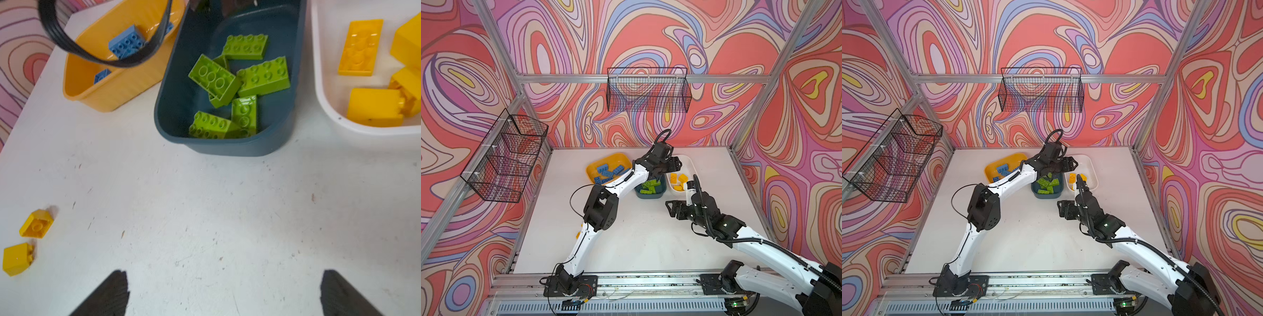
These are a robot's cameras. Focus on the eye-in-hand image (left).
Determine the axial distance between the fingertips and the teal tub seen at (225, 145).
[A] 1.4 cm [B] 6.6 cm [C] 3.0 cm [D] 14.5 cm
[D] 14.5 cm
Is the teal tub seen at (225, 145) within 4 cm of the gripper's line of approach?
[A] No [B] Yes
[B] Yes
